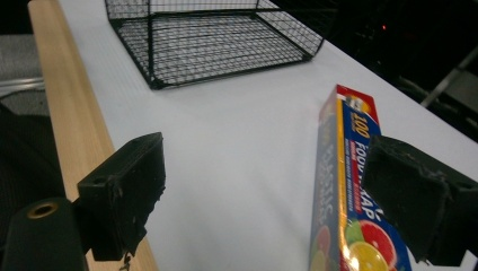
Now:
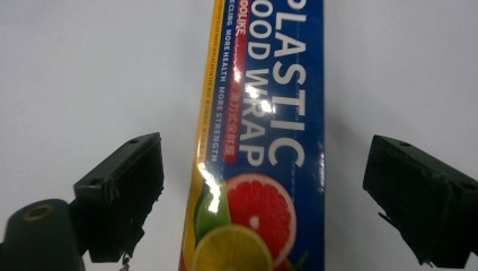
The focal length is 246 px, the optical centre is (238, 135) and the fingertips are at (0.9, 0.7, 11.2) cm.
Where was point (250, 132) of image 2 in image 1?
[366, 202]
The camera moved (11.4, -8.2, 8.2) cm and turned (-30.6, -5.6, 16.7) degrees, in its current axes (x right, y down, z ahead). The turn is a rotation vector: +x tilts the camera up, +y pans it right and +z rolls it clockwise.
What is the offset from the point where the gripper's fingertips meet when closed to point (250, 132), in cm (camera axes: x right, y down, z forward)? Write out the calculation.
Same point in image 1: (366, 202)
Lens distortion: small
Without the rotation = (366, 202) rotated by (30.6, 5.6, -16.7) degrees = (400, 21)
Disparity in x = 400 - 250 = 150 px
Pixels from centre = 400 - 238 = 162 px
Depth = (focal length * move right - pixels from centre * move ahead) / disparity = (246 * 11.4 - 162 * 8.2) / 150 = (2804.4 - 1328.4) / 150 = 1476 / 150 = 9.8 cm
Right of the camera = (x - centre x) * depth / focal length = (250 - 238) * 9.8 / 246 = 0.5 cm
Down from the camera = (y - centre y) * depth / focal length = (132 - 135) * 9.8 / 246 = -0.1 cm
From the fingertips = (right, down, depth) - fingertips = (0.5, -0.1, 9.8) - (0.9, 0.7, 11.2) = (-0.4, -0.8, -1.4) cm
Between the fingers? maybe
